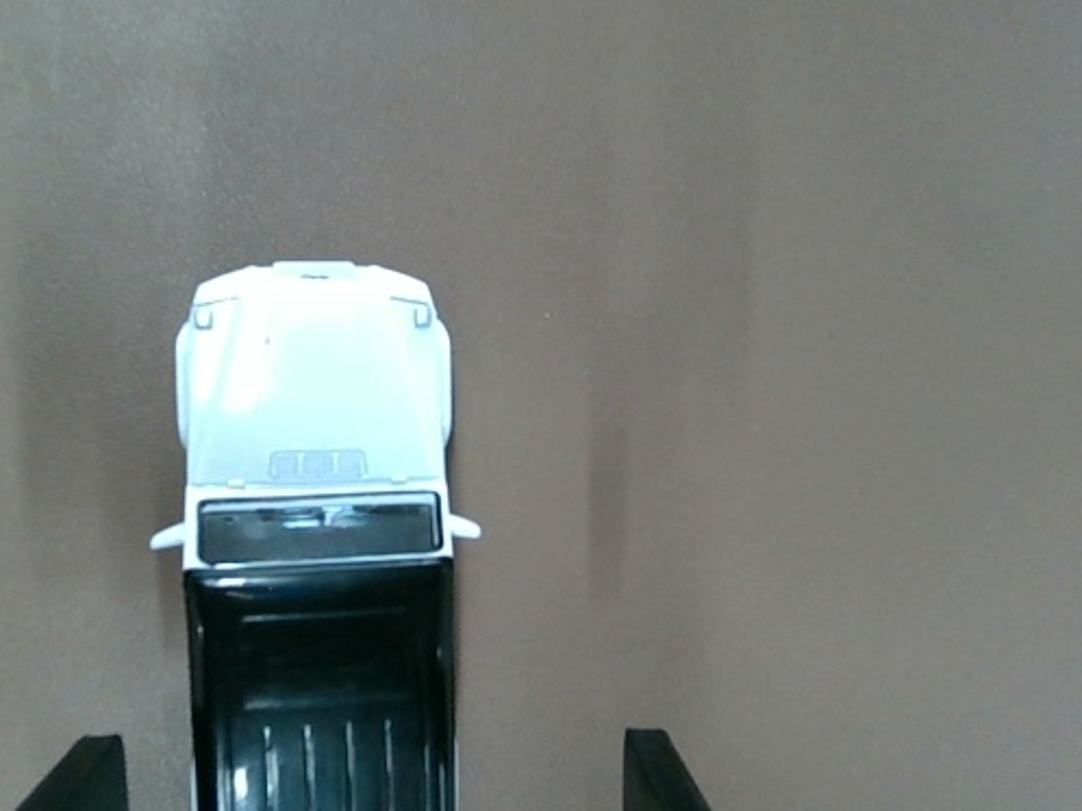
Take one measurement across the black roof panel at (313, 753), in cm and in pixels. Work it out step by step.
Real size ≈ 4.1 cm
Edge pixels: (198, 755), (450, 752)
Size in pixels = √((450 - 198)² + (755 - 752)²) = 252 px
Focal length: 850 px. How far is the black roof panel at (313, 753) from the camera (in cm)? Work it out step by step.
Distance = focal length · real size / size in pixels = 850 · 4.1 / 252 = 13.8 cm
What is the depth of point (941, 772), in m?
0.21
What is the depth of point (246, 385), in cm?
15.0
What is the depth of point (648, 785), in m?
0.13
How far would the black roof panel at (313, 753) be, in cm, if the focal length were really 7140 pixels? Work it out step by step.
Distance = focal length · real size / size in pixels = 7140 · 4.1 / 252 = 116.2 cm
